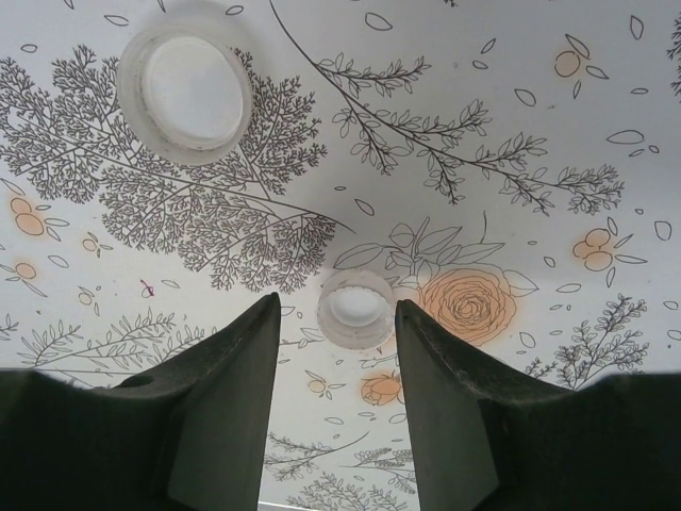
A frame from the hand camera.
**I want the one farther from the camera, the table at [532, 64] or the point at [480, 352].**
table at [532, 64]

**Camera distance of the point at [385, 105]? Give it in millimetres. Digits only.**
136

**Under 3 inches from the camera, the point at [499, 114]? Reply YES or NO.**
NO

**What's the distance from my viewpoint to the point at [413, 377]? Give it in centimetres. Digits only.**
11.1

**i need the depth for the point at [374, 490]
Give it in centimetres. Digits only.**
22.7

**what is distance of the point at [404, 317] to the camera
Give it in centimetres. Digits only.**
12.5

